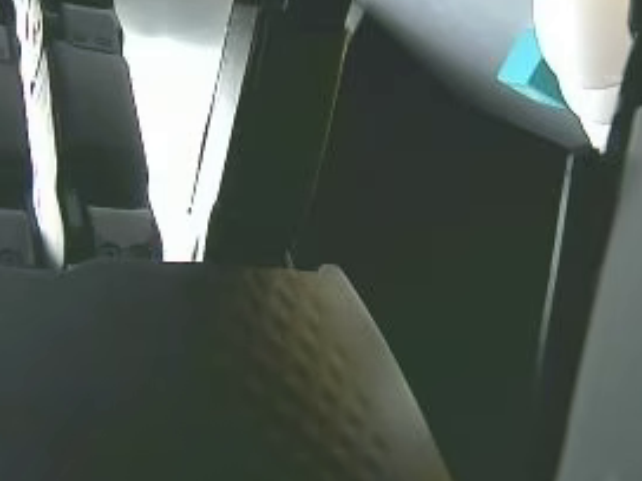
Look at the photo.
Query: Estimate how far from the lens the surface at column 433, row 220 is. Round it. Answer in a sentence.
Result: It's about 72 centimeters away.
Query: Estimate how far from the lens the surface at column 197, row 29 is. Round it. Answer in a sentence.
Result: It's about 44 centimeters away.
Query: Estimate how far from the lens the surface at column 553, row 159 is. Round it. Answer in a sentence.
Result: It's about 74 centimeters away.
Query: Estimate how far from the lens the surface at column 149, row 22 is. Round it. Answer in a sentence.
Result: It's about 41 centimeters away.
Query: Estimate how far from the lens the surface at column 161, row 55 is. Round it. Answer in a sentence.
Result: It's about 43 centimeters away.
